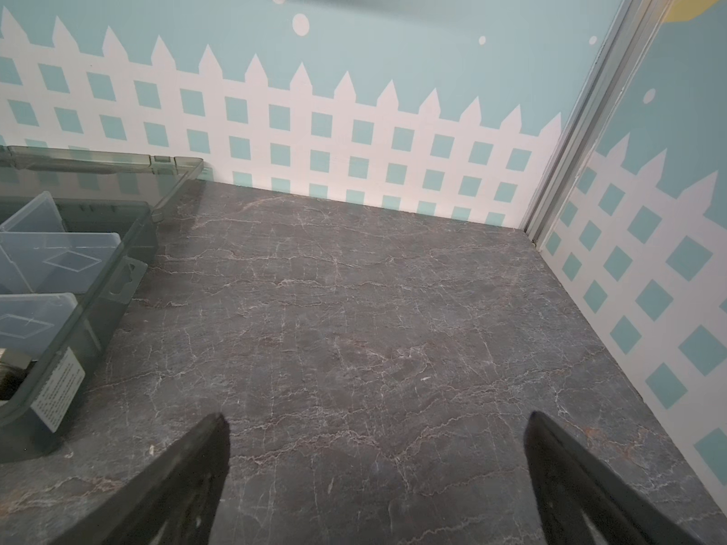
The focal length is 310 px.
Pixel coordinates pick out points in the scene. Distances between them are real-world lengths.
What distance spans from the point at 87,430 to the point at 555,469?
243 millimetres

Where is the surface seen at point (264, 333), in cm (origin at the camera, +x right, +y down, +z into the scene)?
(-8.2, 4.7, 26.1)

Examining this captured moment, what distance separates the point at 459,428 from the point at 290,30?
45.2 cm

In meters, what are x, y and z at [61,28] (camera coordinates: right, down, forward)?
(-0.381, -0.289, 0.390)

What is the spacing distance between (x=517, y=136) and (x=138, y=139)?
563 mm

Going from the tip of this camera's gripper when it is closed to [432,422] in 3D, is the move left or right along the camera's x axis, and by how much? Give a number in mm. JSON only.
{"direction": "right", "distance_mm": 47}

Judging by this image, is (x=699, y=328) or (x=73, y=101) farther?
(x=73, y=101)

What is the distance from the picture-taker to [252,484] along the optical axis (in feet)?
0.592

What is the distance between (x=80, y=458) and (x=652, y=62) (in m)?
0.602

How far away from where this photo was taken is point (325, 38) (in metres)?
0.382

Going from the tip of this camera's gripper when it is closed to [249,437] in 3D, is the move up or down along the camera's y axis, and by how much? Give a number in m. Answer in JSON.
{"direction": "down", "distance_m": 0.050}

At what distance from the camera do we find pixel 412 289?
1.078 ft

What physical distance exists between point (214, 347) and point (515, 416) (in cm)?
23.6

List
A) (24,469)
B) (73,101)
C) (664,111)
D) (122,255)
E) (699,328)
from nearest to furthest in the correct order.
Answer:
(24,469) → (122,255) → (699,328) → (664,111) → (73,101)

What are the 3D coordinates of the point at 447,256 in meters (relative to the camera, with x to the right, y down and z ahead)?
(0.109, -0.020, 0.388)

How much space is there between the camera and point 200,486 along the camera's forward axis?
0.084 m

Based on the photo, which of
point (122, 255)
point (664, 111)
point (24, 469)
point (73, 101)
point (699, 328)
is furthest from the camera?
point (73, 101)

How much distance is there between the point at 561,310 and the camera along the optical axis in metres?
0.335

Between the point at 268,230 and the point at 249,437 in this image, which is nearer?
the point at 249,437

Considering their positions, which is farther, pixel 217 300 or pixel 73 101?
pixel 73 101

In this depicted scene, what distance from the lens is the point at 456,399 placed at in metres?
0.236

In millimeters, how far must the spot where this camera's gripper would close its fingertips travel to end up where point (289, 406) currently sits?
138

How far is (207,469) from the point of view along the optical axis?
8.7 centimetres

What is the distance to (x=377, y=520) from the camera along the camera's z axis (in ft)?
0.573

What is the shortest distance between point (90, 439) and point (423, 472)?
198 millimetres

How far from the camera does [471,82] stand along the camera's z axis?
400 millimetres

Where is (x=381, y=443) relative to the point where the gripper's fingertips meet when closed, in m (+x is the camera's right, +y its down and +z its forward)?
(0.009, 0.058, 0.110)
